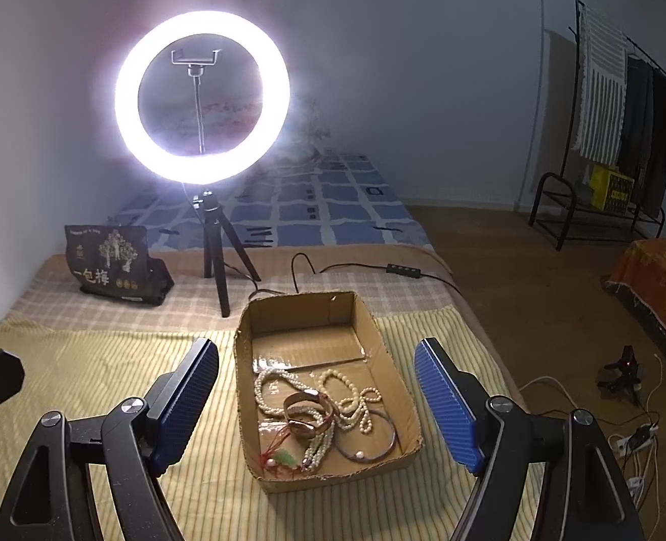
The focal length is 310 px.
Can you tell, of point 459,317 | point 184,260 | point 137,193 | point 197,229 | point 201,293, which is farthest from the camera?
point 137,193

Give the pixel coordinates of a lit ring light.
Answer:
[202,97]

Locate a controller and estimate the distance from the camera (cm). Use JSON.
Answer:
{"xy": [404, 269], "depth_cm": 61.3}

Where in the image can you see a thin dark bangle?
(374, 439)

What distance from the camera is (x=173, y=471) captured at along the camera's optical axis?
0.263 meters

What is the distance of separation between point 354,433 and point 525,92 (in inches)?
82.32

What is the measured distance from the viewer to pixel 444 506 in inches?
9.75

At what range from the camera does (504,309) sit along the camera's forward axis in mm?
1045

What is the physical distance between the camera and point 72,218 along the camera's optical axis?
2.187 ft

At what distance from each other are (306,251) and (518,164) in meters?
1.800

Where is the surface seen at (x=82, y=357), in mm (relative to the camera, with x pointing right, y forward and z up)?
(-401, 369, -146)

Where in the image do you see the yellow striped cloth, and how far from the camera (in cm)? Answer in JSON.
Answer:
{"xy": [85, 378], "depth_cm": 34.0}

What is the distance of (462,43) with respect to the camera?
129.4 cm

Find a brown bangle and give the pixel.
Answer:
(305, 416)

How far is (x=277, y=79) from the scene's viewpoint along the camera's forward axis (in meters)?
0.358

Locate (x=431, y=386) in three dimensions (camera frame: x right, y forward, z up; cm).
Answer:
(3.5, 10.1, -4.1)

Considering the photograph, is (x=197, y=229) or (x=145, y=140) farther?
(x=197, y=229)

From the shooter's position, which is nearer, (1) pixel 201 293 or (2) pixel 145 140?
(2) pixel 145 140

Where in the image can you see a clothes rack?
[627,100]

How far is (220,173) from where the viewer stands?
43.0 cm

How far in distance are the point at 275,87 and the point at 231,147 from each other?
109 mm

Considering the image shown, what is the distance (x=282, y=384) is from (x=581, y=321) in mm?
1237

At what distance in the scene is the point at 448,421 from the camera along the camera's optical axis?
85 mm
